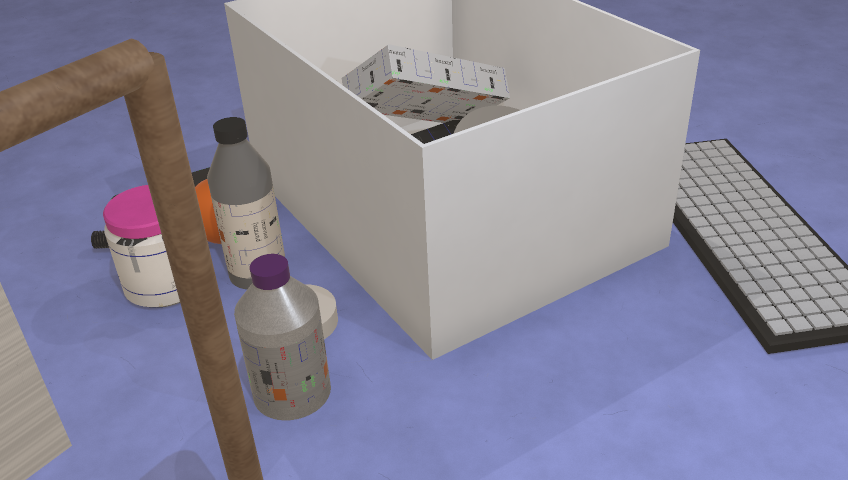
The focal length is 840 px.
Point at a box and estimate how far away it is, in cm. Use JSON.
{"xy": [426, 84], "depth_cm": 89.3}
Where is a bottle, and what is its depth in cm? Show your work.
Pixel: (282, 341)
Endpoints: (241, 344), (322, 328)
Span in the image = √((322 − 241)² + (344 − 328)²) = 83 px
Actual span ≈ 6.6 cm
Depth = focal length × actual span / span in the image = 840 × 6.6 / 83 = 66.8 cm
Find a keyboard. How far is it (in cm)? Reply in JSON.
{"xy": [760, 251], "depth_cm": 84.4}
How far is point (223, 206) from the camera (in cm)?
79.8
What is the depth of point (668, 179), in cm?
82.8
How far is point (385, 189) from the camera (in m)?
0.717
